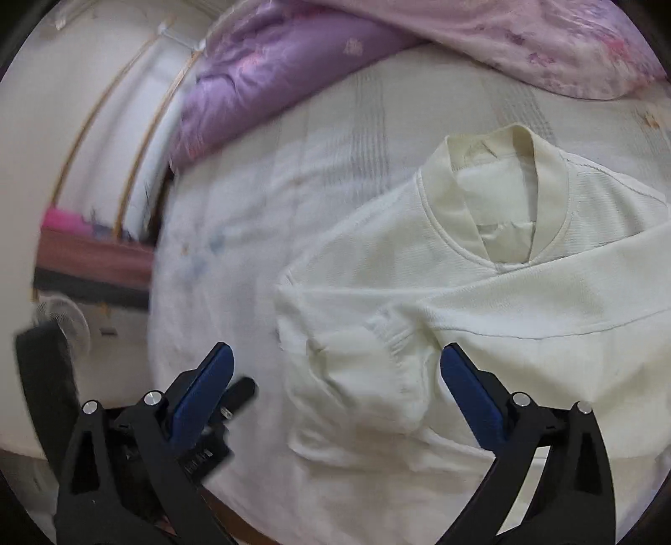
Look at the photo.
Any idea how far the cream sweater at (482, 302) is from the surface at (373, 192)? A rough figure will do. 19 cm
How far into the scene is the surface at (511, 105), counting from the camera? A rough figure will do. 23 cm
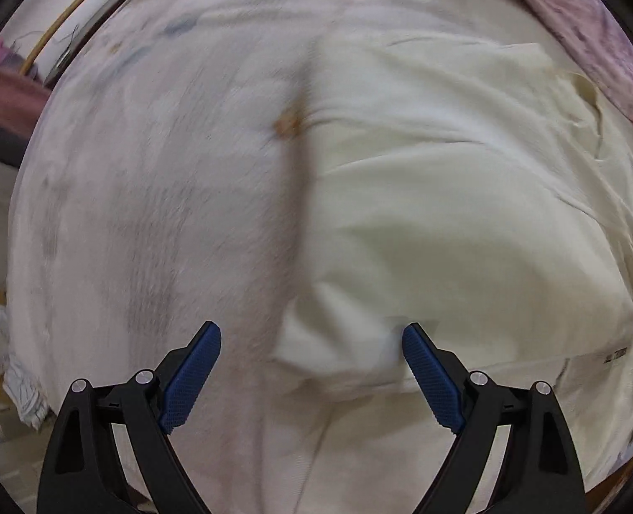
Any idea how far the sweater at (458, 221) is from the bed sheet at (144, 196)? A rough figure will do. 24 cm
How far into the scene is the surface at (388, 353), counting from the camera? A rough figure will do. 12 cm
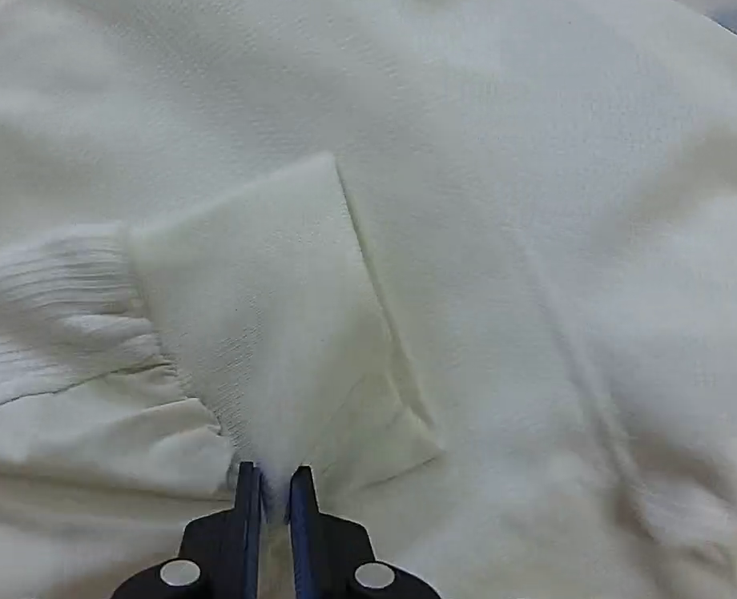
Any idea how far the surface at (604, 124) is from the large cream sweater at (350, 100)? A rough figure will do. 10 cm
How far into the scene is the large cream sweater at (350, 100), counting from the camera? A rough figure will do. 17 cm
